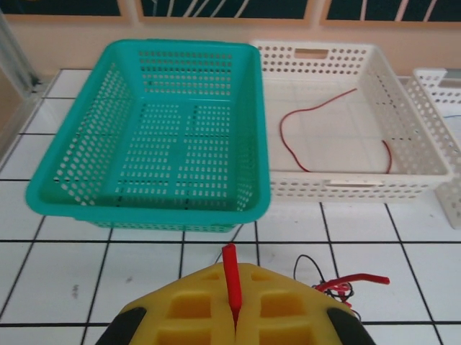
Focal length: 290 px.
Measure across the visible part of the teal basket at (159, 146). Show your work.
Actual size ≈ 26.1 cm
Opposite edges: (59, 130), (266, 138)
Apparent size = √((266 - 59)² + (138 - 130)²) = 207 px
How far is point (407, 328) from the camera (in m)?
0.325
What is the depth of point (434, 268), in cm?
36.8
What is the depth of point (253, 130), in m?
0.383
